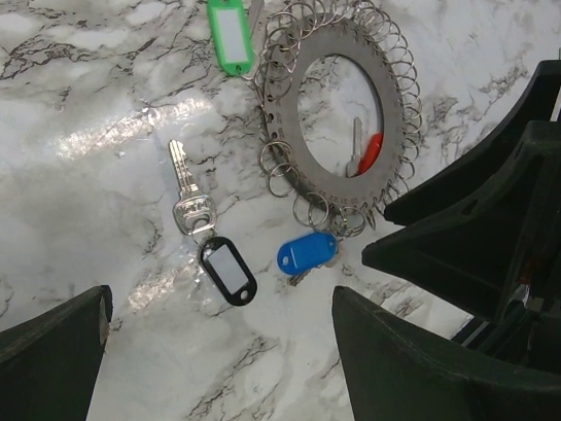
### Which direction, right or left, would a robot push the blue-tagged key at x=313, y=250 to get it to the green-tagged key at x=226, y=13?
left

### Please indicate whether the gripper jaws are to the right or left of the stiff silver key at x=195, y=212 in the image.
right

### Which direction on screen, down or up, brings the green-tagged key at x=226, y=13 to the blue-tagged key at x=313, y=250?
down

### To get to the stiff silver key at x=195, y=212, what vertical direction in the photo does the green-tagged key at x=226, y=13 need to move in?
down

